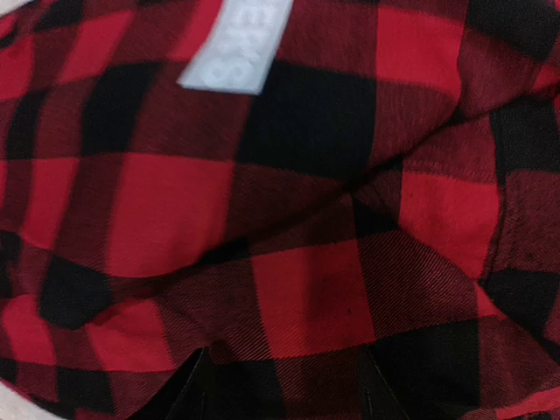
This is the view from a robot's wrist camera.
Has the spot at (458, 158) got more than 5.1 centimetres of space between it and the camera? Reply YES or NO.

YES

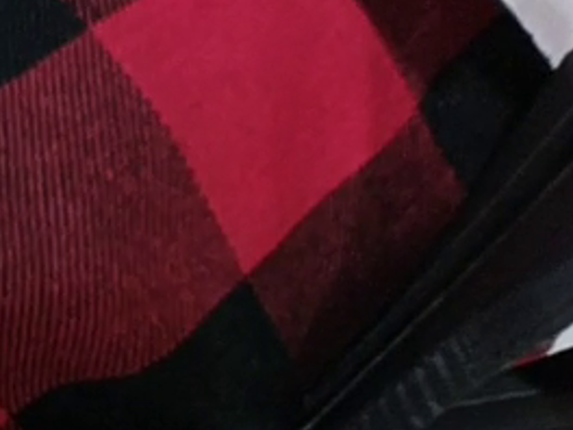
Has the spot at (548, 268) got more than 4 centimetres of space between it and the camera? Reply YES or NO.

YES

